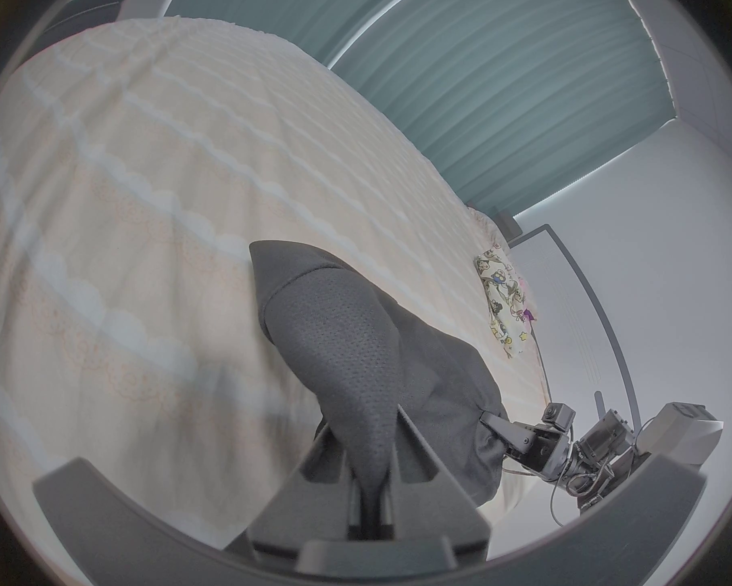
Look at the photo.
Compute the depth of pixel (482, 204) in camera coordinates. It's 1.529 m away.
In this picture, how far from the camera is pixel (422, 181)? Depth: 0.606 m.
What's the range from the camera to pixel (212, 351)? I'd estimate 0.090 m.
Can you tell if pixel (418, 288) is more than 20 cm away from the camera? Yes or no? Yes.
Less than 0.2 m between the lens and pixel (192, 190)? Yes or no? Yes.
